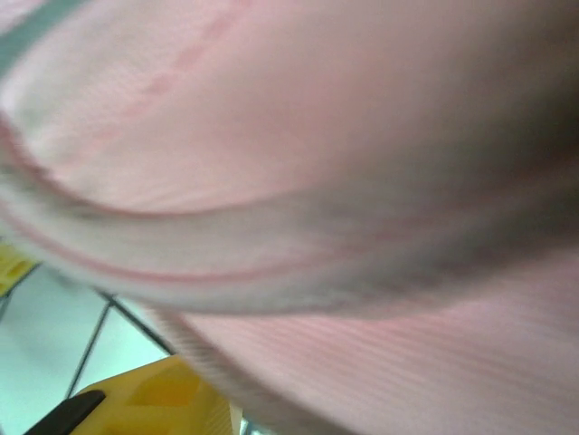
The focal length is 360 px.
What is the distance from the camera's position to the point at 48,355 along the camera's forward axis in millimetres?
195

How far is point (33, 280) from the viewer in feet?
0.732

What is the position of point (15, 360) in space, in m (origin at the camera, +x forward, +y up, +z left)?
(0.210, -0.082, 0.162)

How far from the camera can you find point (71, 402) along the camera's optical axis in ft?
0.201

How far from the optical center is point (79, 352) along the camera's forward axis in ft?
0.598

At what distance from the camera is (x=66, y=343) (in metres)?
0.189

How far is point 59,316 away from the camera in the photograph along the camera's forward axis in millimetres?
199

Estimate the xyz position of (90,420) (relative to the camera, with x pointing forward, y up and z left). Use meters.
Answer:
(0.056, -0.032, 0.031)

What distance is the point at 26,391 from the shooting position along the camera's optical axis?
196 millimetres

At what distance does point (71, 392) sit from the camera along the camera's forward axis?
17.8 cm

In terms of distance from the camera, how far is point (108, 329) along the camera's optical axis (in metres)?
0.175

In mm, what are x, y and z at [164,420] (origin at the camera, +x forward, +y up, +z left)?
(57, -32, 20)
